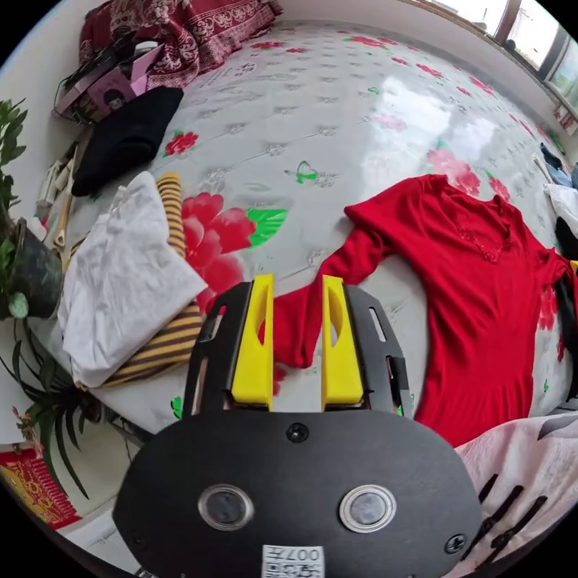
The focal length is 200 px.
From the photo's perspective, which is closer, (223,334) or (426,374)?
(223,334)

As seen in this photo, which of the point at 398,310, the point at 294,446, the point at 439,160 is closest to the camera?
the point at 294,446

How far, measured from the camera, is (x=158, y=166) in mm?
287

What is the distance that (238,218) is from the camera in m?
0.252

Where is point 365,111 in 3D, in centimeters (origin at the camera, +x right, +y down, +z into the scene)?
(15.3, -36.5, 29.3)

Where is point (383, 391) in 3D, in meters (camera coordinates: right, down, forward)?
(0.033, 0.037, 0.062)

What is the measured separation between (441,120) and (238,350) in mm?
620

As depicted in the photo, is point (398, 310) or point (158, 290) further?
point (398, 310)

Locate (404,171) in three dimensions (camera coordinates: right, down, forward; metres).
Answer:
(0.188, -0.191, 0.258)

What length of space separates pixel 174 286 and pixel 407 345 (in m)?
0.270

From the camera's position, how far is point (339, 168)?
0.860 feet

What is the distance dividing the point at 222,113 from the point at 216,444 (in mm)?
499

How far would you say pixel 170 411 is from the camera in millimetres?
209

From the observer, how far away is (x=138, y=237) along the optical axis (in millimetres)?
181

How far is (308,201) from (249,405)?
249 mm

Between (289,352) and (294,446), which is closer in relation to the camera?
(294,446)

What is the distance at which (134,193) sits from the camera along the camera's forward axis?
21.0 cm

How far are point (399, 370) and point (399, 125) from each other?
45.6cm

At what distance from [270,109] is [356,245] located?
334 mm

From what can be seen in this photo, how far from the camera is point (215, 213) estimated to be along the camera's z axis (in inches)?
10.11

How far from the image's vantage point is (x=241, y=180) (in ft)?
0.871

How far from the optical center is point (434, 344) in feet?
0.668

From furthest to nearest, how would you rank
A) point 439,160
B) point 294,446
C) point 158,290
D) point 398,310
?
point 439,160, point 398,310, point 158,290, point 294,446
